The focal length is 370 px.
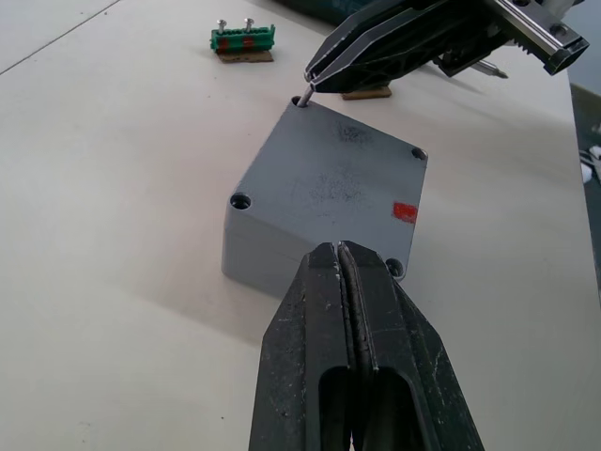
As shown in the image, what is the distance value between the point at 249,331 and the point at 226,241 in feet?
0.146

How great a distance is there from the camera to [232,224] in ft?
0.447

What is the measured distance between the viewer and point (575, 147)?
0.316 metres

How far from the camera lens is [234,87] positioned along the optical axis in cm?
25.3

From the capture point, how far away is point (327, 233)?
13.2 cm

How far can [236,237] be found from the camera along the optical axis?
0.466 feet

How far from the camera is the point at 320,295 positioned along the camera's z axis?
69 mm

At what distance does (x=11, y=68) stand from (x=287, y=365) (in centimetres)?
25.9

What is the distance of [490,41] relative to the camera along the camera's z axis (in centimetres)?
16.0

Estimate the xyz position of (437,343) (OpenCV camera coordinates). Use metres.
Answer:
(0.023, 0.020, 0.064)

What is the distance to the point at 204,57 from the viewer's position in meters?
0.264

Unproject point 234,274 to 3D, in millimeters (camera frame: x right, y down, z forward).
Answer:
(-30, 22, 165)

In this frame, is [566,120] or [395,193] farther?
[566,120]

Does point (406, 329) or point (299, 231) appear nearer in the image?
point (406, 329)

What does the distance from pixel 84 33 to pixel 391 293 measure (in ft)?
0.924

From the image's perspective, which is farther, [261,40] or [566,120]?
[566,120]

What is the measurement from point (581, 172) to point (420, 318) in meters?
0.315

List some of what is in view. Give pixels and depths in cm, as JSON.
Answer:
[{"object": "tiny screw", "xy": [307, 95], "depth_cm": 16.4}, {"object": "lid", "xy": [330, 183], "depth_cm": 14.6}]
